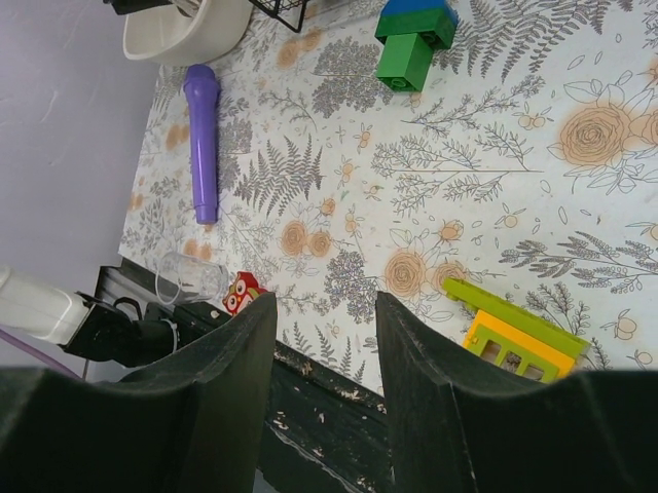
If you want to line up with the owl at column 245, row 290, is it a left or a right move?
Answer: left
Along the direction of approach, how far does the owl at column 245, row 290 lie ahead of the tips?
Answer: 182 mm
